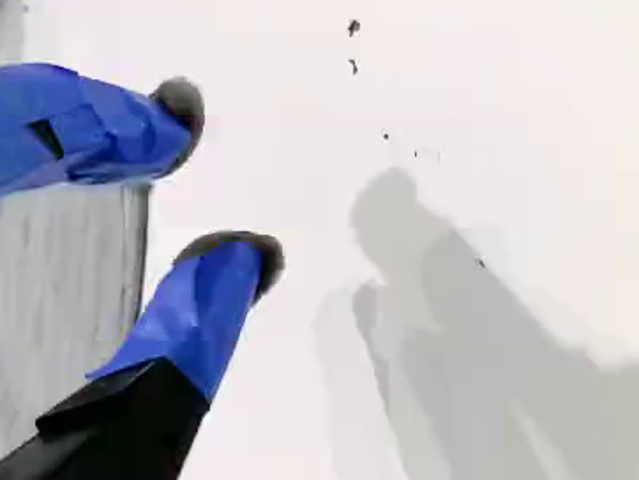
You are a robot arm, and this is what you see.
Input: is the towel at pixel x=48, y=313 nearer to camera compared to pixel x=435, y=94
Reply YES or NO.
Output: NO
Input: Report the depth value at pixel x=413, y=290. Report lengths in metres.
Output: 0.145 metres
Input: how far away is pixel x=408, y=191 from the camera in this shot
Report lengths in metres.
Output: 0.148 metres
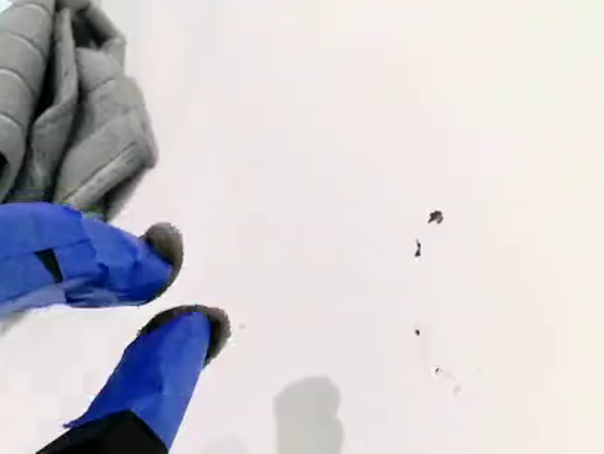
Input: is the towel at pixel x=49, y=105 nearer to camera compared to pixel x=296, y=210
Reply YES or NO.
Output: NO
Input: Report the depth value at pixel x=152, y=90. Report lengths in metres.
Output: 0.320 metres
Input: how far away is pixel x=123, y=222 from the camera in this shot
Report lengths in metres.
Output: 0.275 metres
